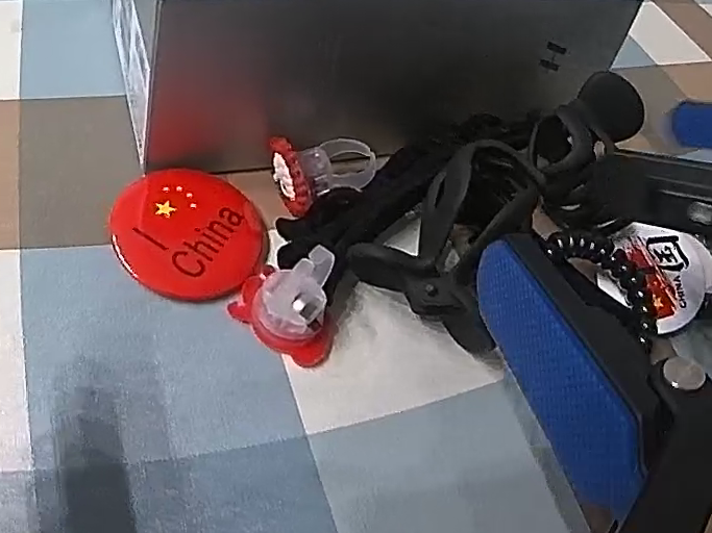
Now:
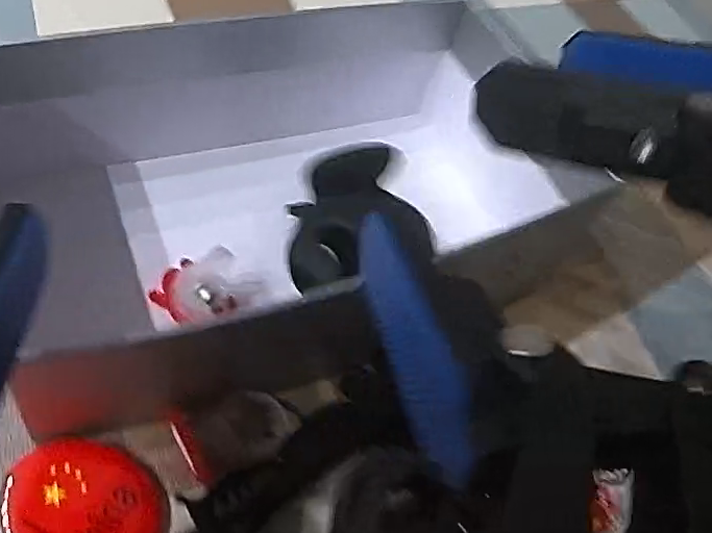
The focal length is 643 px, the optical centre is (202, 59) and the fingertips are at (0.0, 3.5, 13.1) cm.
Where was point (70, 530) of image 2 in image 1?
[178, 240]
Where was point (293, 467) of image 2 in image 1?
[383, 192]
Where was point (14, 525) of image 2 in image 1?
[122, 235]
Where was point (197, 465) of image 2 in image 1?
[297, 187]
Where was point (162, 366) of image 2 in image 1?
[267, 67]
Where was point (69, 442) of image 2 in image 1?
[182, 171]
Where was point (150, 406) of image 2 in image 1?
[255, 139]
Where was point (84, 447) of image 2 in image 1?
[196, 175]
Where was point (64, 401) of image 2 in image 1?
[179, 122]
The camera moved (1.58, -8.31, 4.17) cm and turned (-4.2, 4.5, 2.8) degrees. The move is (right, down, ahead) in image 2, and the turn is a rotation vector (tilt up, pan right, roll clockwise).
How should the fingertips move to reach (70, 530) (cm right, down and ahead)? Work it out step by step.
Same point in image 1: (178, 240)
Lens distortion: too large to triangulate
Estimated depth ~ 12.9 cm
Right of the camera ~ -3.4 cm
Down from the camera ~ 12.0 cm
From the fingertips = (right, down, depth) - fingertips = (-3.4, 12.0, 12.9) - (0.0, 3.5, 13.1) = (-3.4, 8.5, -0.2) cm
Would the fingertips close on that exact spot? no
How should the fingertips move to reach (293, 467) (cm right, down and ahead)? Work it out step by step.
Same point in image 1: (383, 192)
Lens distortion: too large to triangulate
Estimated depth ~ 14.2 cm
Right of the camera ~ 2.4 cm
Down from the camera ~ 10.7 cm
From the fingertips = (right, down, depth) - fingertips = (2.4, 10.7, 14.2) - (0.0, 3.5, 13.1) = (2.4, 7.2, 1.1) cm
Would the fingertips close on that exact spot? no
